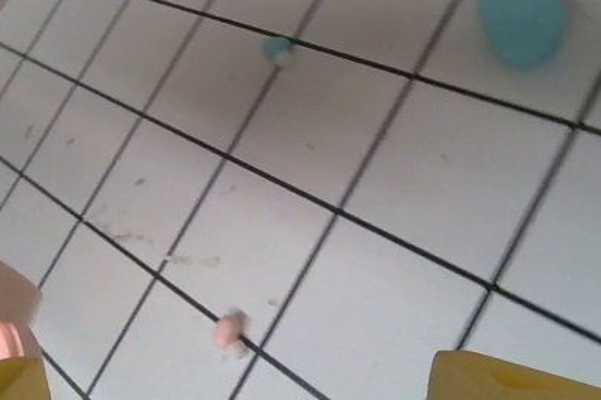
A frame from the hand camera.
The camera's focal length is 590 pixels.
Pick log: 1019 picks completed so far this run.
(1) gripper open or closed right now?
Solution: It's open, with the two yellow fingers spread apart.
(2) would 20 centimeters of forward travel leave the gripper short of the teal earbud at <276, 50>
Solution: yes
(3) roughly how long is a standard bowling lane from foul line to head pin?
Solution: About 60 feet (18 m)
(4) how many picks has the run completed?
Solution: The run has completed 1019 picks.
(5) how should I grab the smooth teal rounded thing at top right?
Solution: Grip it gently across its sides, since a smooth rounded shape can slip out.
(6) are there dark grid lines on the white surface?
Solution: Yes, dark lines cross the white surface in a grid.
